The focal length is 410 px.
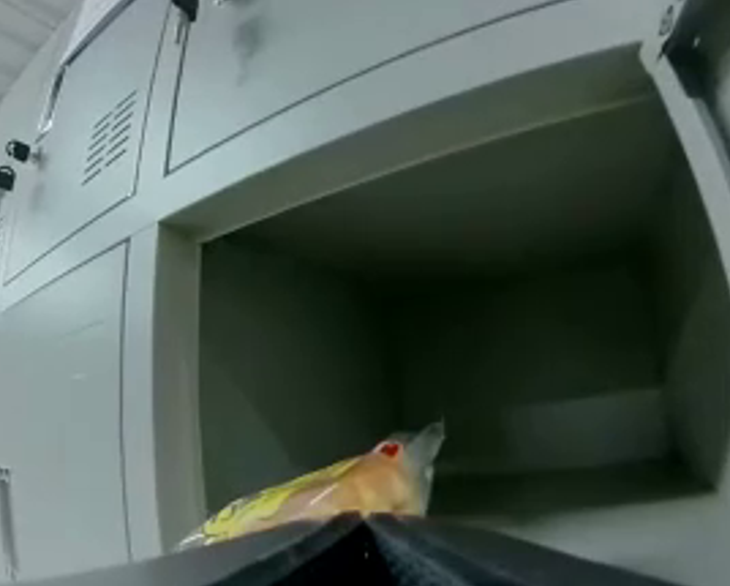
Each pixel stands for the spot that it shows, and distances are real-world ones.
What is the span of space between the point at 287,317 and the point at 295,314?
0.01 metres

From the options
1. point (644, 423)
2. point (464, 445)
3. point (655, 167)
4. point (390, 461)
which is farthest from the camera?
point (464, 445)

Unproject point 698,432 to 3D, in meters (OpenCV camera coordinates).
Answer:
(0.282, 0.117, 0.281)

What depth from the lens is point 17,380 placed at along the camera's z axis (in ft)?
0.93

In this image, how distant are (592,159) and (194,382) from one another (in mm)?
267

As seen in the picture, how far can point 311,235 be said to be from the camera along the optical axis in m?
0.31

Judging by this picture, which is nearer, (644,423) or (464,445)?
(644,423)

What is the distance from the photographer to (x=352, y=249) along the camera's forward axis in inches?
13.82

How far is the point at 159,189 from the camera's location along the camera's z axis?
222 millimetres

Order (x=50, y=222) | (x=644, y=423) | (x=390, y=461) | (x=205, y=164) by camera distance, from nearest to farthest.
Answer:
(x=390, y=461)
(x=205, y=164)
(x=50, y=222)
(x=644, y=423)

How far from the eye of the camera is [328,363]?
38.3 centimetres

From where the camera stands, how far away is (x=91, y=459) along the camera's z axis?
8.22 inches

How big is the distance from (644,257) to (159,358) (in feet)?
1.52

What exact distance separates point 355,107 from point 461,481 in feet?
1.42

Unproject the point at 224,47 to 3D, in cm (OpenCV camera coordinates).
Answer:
(-8.6, -15.0, 22.5)

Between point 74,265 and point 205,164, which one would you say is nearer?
point 205,164

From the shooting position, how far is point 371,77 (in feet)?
0.54

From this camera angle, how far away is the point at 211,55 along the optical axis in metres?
0.23

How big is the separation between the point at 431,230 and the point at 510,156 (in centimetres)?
10.5

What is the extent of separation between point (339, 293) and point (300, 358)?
3.88 inches

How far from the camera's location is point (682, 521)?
197 mm

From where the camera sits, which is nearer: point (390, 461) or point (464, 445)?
point (390, 461)

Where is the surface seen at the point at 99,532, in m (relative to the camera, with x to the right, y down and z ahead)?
(-0.155, 0.138, 0.195)
